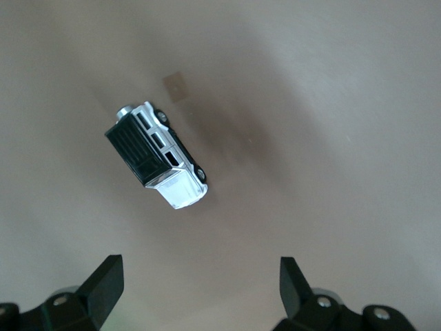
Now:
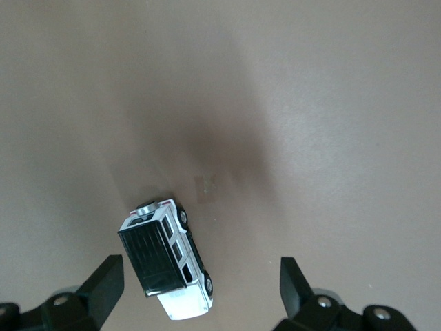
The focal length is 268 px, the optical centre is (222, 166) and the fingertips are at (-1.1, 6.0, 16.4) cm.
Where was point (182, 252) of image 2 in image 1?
[163, 142]
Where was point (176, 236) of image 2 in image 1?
[155, 129]
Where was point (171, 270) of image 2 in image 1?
[154, 155]
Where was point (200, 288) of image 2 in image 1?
[189, 173]
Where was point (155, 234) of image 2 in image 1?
[132, 126]
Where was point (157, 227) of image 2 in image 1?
[133, 120]
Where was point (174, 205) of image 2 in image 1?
[150, 106]
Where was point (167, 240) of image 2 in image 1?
[144, 130]
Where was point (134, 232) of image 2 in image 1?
[115, 129]
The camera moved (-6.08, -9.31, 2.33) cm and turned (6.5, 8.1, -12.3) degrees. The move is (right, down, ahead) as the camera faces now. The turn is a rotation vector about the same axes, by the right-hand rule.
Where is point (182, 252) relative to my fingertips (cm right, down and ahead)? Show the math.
Match in image 1: (163, 142)
Lens distortion: small
Without the rotation = (163, 142) rotated by (-6.5, -8.1, 12.3) degrees = (126, 155)
Parallax in y = 155 - 252 = -97 px
Pixels from centre = 155 - 166 = -11 px
Depth = (focal length · move down - pixels from centre · move ahead) / parallax = (268 · (-9.31) - (-11) · 2.33) / (-97) = (-2495.08 - (-25.63)) / (-97) = -2469.45 / (-97) = 25.5 cm
Right of the camera = (x - centre x) · depth / focal length = (182 - 222) · 25.5 / 268 = -3.8 cm
Down from the camera = (y - centre y) · depth / focal length = (252 - 166) · 25.5 / 268 = 8.2 cm
From the fingertips = (right, down, depth) - fingertips = (-3.8, 8.2, 25.5) - (-1.1, 6.0, 16.4) = (-2.7, 2.2, 9.1) cm
Between the fingers? no
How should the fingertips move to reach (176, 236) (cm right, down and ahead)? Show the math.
Match in image 1: (155, 129)
Lens distortion: small
Without the rotation = (155, 129) rotated by (-6.5, -8.1, 12.3) degrees = (121, 141)
Parallax in y = 141 - 236 = -95 px
Pixels from centre = 141 - 166 = -25 px
Depth = (focal length · move down - pixels from centre · move ahead) / parallax = (268 · (-9.31) - (-25) · 2.33) / (-95) = (-2495.08 - (-58.25)) / (-95) = -2436.83 / (-95) = 25.7 cm
Right of the camera = (x - centre x) · depth / focal length = (176 - 222) · 25.7 / 268 = -4.4 cm
Down from the camera = (y - centre y) · depth / focal length = (236 - 166) · 25.7 / 268 = 6.7 cm
From the fingertips = (right, down, depth) - fingertips = (-4.4, 6.7, 25.7) - (-1.1, 6.0, 16.4) = (-3.3, 0.7, 9.3) cm
Between the fingers? no
